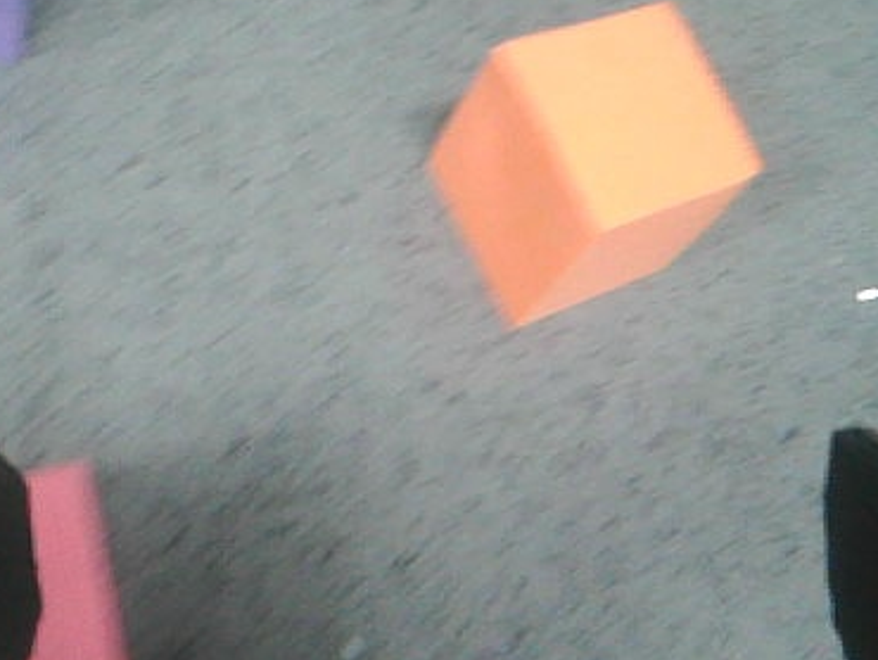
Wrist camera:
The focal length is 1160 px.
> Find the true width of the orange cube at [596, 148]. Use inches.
around 3.3 in
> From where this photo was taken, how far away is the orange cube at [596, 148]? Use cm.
around 30.2 cm
